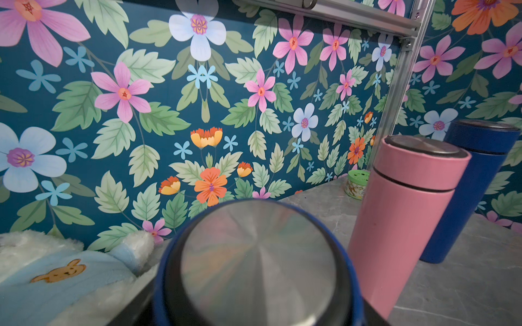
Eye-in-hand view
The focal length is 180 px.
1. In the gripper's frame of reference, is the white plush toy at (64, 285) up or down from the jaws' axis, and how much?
9.1 centimetres down
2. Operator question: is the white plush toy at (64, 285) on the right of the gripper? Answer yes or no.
No
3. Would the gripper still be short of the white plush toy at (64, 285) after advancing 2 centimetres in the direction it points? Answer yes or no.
Yes
